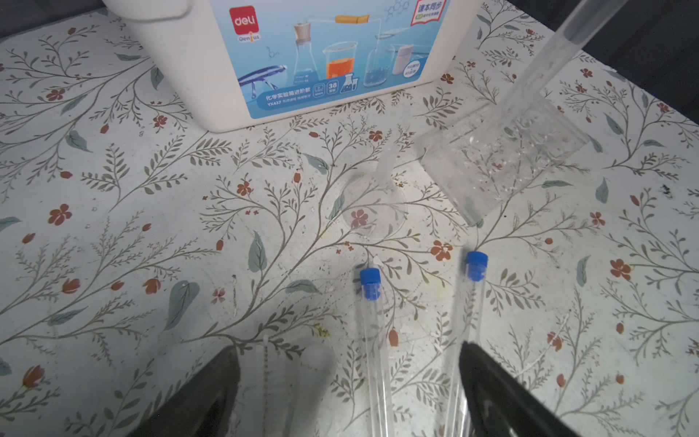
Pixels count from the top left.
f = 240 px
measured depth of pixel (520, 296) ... 20.3 cm
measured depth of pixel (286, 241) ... 20.5 cm
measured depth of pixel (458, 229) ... 22.2 cm
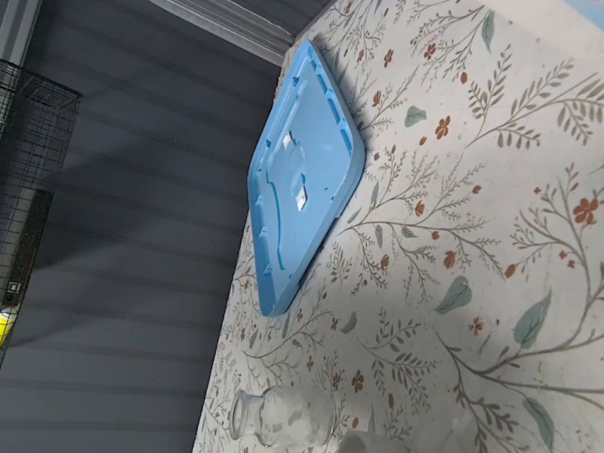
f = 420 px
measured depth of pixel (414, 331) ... 28.9 cm
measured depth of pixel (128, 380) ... 75.6 cm
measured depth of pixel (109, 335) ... 74.8 cm
